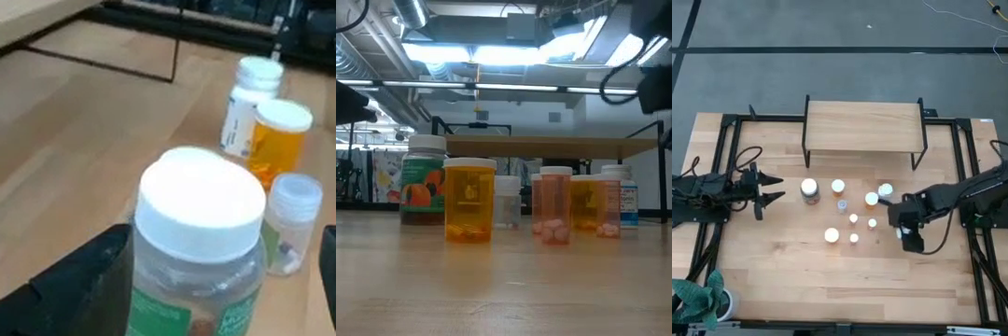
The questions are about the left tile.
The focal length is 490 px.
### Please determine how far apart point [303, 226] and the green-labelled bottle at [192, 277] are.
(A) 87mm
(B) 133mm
(B) 133mm

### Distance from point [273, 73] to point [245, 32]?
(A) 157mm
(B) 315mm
(B) 315mm

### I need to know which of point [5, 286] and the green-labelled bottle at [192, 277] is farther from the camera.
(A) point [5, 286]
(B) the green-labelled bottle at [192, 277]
(A) point [5, 286]

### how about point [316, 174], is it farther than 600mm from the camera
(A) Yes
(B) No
(B) No

